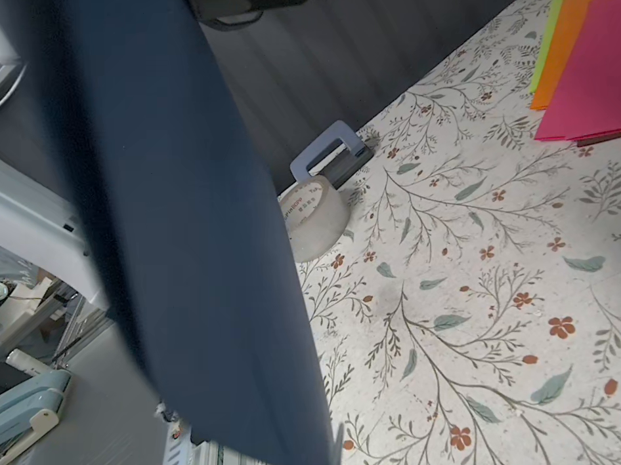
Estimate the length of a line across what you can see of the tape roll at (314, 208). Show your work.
Real size ≈ 9.4 cm
Edge pixels: (307, 180), (325, 251)
Apparent size = sqrt((325 - 307)^2 + (251 - 180)^2) = 73 px
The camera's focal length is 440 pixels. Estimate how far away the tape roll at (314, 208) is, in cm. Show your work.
Distance = focal length * real size / apparent size = 440 * 9.4 / 73 = 56.7 cm
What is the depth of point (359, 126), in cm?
74.4
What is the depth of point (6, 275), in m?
1.23
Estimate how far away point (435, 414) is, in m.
0.31
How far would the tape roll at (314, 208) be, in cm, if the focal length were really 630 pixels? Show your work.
Distance = focal length * real size / apparent size = 630 * 9.4 / 73 = 81.1 cm
